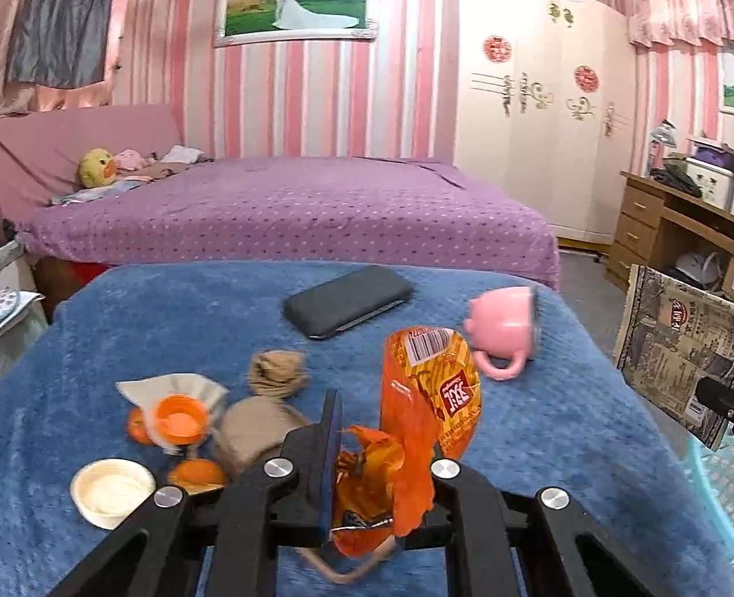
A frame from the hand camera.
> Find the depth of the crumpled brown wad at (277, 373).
28.3 cm
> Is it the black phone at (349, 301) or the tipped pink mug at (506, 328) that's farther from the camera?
the black phone
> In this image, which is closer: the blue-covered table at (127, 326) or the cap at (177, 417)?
the cap
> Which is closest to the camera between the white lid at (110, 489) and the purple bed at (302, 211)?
the white lid
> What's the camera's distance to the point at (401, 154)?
279.1 cm
